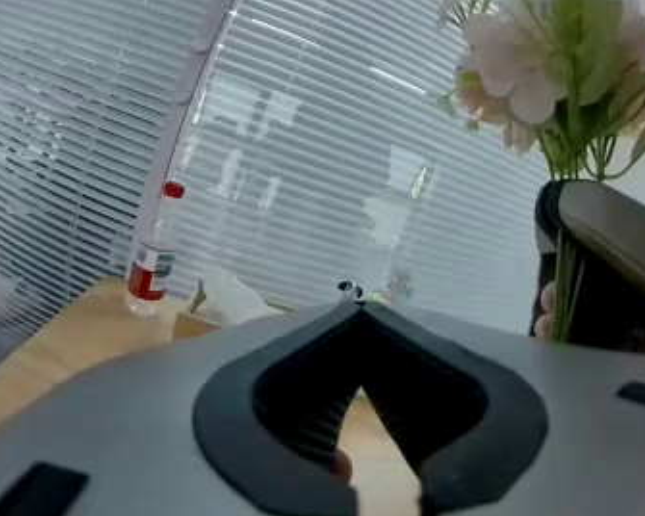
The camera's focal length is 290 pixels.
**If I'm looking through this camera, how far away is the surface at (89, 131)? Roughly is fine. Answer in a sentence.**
In camera coordinates, the surface at (89, 131) has a depth of 440 millimeters.

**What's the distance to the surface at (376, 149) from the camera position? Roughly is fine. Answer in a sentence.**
From the look of it, the surface at (376, 149) is 522 millimeters from the camera.

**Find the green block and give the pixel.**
I can't spot any green block.

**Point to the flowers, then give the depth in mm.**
(563, 62), 79 millimeters

